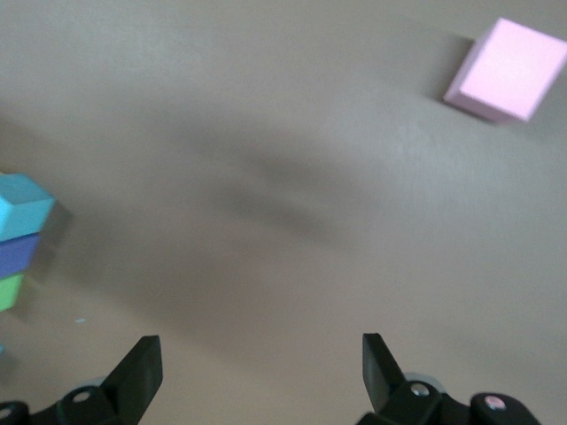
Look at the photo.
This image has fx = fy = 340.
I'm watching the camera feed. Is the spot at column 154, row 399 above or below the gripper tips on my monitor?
Below

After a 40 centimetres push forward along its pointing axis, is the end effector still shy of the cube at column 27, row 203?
Nope

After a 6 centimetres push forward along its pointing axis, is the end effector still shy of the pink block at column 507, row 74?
Yep

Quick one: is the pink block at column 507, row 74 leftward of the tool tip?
Nope

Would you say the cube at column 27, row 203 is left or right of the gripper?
left

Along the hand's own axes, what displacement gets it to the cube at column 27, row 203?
31.3 centimetres left / 4.2 centimetres up / 27.4 centimetres forward

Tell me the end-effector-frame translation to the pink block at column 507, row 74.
19.2 centimetres right / 15.9 centimetres up / 12.9 centimetres forward

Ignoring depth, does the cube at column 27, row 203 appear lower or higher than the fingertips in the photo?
Higher

